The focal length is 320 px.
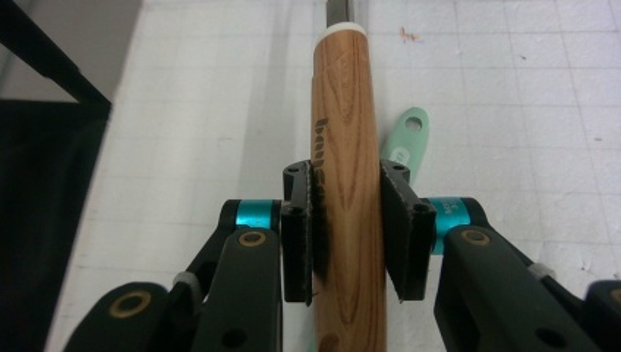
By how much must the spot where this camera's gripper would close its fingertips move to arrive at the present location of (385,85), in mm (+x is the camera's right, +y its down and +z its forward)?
(26, -48, 36)

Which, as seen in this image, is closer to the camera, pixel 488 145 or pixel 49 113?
pixel 488 145

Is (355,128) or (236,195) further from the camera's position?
(236,195)

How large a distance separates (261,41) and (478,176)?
0.121 meters

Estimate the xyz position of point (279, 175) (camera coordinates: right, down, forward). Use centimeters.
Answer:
(-1.4, 0.0, 13.9)

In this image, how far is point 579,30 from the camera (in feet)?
0.489

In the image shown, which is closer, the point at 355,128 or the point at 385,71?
the point at 355,128

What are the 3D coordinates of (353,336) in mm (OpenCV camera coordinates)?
(10, 38, 76)

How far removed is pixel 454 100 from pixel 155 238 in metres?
0.145

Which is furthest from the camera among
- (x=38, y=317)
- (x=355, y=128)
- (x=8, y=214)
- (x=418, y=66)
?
(x=8, y=214)

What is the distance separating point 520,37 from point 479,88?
0.036 meters

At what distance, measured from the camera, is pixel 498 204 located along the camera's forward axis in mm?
128

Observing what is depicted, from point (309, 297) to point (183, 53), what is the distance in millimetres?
142

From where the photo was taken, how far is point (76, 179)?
0.918 feet

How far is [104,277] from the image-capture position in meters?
0.132

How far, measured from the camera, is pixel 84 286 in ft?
0.432

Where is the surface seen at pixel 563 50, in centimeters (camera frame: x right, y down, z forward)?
(11.7, -5.8, 14.6)

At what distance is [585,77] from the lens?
0.142m

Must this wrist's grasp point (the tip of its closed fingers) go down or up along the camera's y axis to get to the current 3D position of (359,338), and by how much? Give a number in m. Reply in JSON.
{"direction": "down", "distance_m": 0.032}

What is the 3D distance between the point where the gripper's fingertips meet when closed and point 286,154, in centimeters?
3.9

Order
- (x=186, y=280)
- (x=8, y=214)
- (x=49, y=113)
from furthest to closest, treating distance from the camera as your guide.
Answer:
(x=49, y=113) → (x=8, y=214) → (x=186, y=280)

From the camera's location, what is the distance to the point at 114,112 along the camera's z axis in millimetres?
157

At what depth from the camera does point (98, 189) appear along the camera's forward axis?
145mm

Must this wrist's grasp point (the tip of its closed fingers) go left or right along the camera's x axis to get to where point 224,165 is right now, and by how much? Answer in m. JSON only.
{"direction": "left", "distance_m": 0.047}

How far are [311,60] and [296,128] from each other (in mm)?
37

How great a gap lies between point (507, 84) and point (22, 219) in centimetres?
35.1

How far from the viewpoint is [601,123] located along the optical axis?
0.135 m
